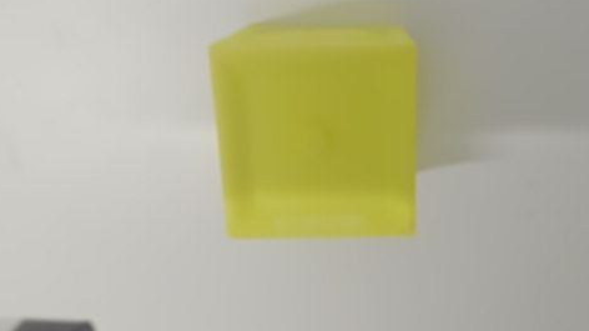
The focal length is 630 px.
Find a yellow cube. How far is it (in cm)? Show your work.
Location: (317, 104)
Edges: (219, 131), (414, 131)
Size in the image = 414 - 219 = 195 px
True size ≈ 5.2 cm
Depth = focal length * true size / size in the image = 630 * 5.2 / 195 = 16.8 cm
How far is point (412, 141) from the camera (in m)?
0.172
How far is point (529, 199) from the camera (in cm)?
23.0
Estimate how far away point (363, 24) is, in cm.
20.9
